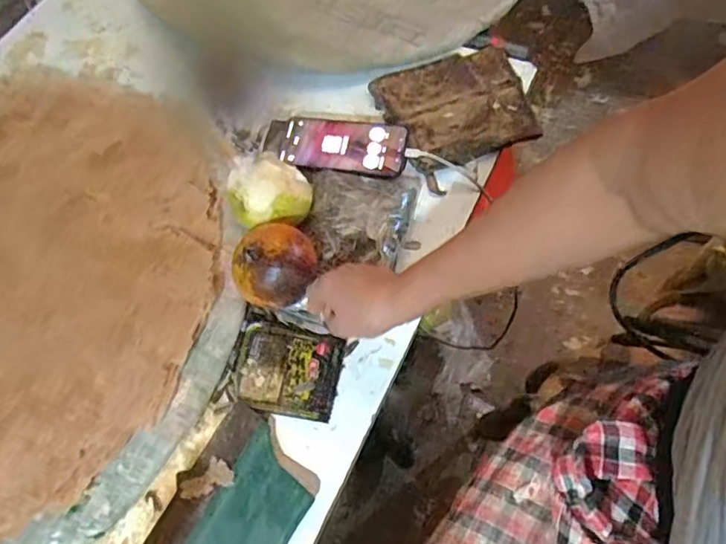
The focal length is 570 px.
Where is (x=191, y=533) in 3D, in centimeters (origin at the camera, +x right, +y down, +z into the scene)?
(-16.0, 24.4, 53.3)

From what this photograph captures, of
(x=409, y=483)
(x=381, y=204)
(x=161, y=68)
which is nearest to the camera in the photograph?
(x=381, y=204)

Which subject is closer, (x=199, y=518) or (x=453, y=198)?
(x=199, y=518)

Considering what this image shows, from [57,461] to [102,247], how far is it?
0.806ft

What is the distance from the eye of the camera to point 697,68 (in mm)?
1634

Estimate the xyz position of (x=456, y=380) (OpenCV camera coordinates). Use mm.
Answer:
(208, 242, 1272)

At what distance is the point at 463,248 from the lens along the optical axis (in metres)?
0.428

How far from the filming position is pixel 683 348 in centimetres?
49.6

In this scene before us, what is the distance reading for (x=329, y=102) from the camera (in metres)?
0.782

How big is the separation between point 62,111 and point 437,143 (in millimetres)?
504

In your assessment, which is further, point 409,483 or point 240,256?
point 409,483

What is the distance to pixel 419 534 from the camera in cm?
114.7

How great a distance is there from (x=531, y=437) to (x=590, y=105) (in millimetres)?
1427

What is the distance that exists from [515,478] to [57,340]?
503 millimetres

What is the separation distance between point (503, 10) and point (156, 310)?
0.661m

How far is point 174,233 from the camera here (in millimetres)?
671

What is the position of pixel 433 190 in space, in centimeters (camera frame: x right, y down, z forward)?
(8.6, -10.0, 70.4)

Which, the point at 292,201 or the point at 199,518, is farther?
the point at 292,201

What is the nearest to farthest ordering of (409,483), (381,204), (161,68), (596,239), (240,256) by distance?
(596,239)
(240,256)
(381,204)
(161,68)
(409,483)

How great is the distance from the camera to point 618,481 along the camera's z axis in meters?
0.340

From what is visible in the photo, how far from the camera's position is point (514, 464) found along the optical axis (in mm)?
404

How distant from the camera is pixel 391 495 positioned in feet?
3.831

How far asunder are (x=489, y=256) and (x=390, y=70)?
45.9cm
